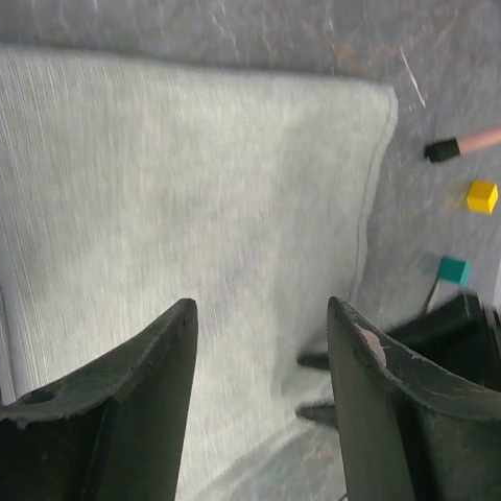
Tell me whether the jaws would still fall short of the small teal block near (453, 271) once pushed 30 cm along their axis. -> no
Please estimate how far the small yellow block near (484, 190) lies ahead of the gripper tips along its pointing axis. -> roughly 29.3 cm
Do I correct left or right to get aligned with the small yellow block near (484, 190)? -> right
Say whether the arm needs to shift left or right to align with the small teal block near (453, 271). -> right
